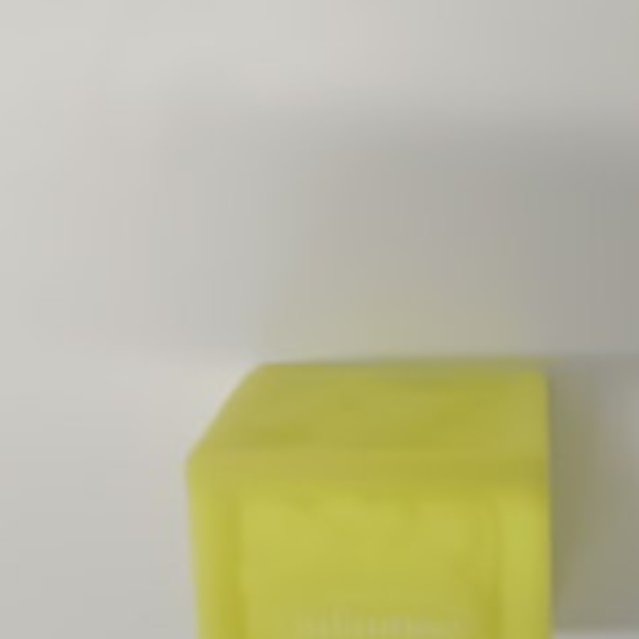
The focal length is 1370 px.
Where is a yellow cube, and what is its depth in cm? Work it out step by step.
Pixel: (368, 498)
Opposite edges: (195, 575), (549, 570)
Size in the image = sqrt((549 - 195)^2 + (575 - 570)^2) = 354 px
Actual size ≈ 5.2 cm
Depth = focal length * actual size / size in the image = 1370 * 5.2 / 354 = 20.1 cm
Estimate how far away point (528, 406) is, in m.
0.225
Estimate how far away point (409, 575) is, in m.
0.203
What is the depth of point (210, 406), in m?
0.253
